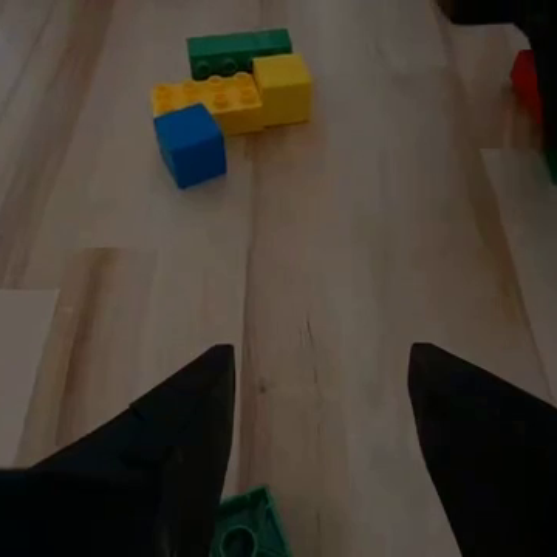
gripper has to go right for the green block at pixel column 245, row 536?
no

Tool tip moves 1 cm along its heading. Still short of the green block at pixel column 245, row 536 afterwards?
yes

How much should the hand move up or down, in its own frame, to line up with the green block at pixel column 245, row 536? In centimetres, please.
8.6 down

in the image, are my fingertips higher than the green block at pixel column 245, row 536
yes

